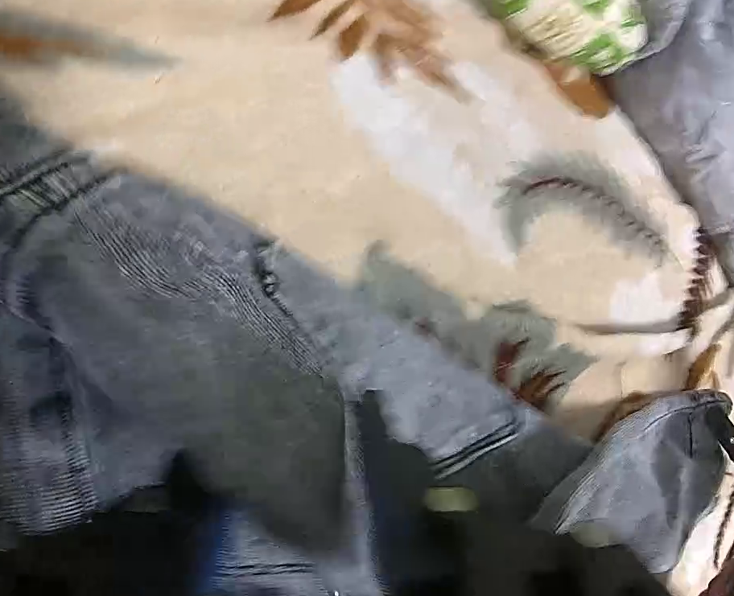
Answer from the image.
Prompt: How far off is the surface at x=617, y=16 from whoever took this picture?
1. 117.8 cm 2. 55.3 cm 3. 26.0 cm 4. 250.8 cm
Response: 3

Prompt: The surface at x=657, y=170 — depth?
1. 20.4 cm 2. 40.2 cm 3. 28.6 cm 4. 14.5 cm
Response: 2

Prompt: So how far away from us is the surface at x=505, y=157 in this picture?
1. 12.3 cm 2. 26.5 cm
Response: 2

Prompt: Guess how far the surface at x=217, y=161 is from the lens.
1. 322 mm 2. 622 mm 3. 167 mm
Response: 3

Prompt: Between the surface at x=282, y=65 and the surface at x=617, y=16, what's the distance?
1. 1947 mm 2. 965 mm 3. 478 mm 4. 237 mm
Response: 4

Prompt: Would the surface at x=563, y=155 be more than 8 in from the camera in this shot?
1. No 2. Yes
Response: 2

